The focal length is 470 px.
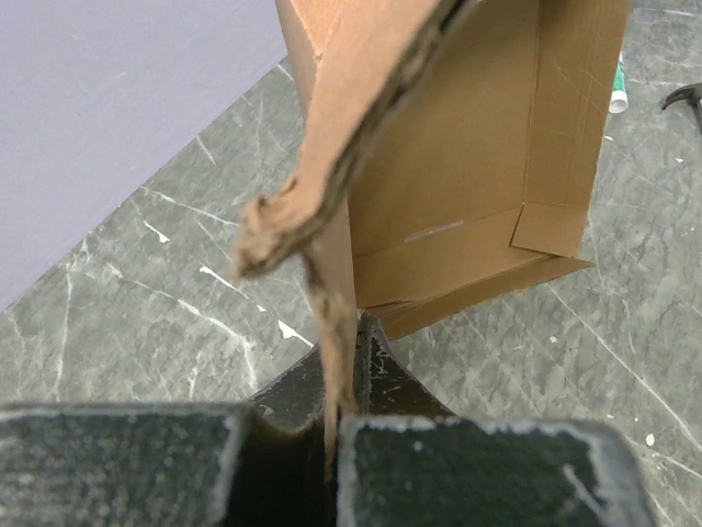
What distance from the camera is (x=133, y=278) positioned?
1.661 feet

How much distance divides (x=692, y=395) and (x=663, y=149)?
0.790 feet

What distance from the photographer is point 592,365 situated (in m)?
0.35

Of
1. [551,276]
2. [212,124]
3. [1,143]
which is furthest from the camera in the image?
[212,124]

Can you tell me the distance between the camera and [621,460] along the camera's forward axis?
31 mm

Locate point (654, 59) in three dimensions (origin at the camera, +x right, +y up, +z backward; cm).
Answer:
(33.6, 22.5, -50.0)

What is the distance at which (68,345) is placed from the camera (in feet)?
1.57

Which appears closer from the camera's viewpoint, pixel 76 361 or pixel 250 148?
pixel 76 361

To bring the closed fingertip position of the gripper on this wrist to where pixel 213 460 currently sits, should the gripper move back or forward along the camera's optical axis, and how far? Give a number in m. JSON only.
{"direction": "back", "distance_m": 0.117}

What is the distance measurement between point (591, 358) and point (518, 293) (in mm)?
77

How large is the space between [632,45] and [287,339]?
503mm

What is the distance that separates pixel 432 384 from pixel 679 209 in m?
0.27

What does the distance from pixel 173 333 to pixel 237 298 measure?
2.66 inches

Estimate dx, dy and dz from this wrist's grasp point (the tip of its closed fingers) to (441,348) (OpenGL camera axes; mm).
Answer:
(72, -52, -240)

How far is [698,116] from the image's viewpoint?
446 millimetres

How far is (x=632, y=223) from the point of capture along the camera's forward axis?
0.41m

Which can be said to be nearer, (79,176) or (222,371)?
(222,371)

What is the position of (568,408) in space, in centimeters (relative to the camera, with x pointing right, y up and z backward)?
(16.2, -10.8, -34.1)

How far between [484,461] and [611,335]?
1.267ft

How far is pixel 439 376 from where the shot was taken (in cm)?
37.7

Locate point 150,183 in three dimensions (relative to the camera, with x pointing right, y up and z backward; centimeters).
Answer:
(-23.8, 9.5, -57.9)

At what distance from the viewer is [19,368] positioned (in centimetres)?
47.9

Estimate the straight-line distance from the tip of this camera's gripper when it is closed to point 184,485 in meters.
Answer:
0.12

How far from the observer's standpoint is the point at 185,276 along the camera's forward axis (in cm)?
49.2

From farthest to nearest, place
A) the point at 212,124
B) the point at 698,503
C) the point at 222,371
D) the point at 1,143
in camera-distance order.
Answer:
the point at 212,124 > the point at 1,143 > the point at 222,371 > the point at 698,503

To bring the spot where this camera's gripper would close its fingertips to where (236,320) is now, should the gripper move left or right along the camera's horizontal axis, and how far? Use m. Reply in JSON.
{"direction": "left", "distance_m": 0.110}

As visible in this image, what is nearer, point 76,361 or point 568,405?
point 568,405
